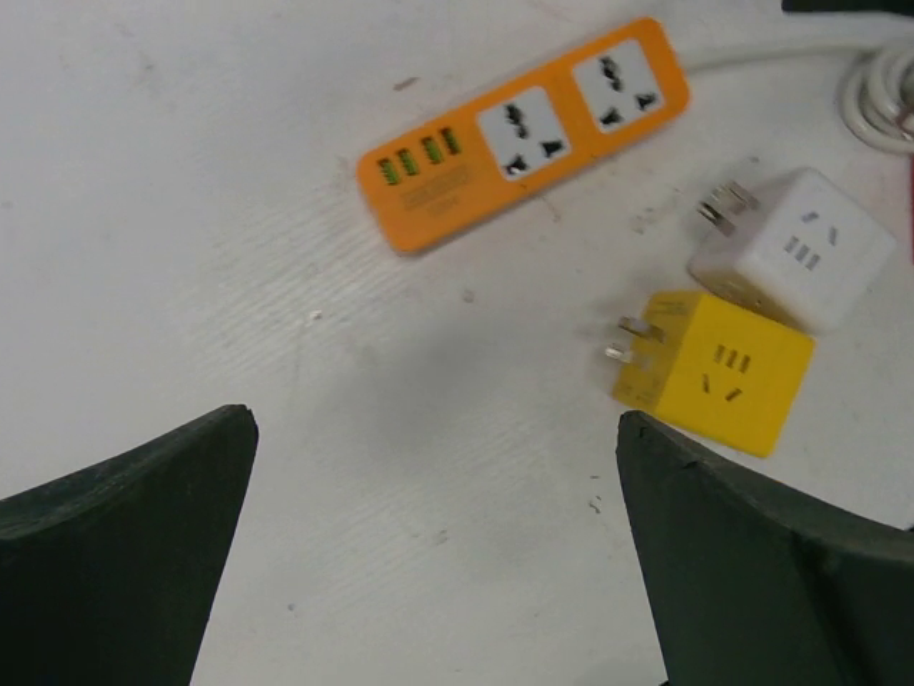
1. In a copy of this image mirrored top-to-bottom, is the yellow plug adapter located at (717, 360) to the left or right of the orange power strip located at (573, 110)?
Right.
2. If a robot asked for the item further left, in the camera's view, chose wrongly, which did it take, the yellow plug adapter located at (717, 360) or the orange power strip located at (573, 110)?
The yellow plug adapter.
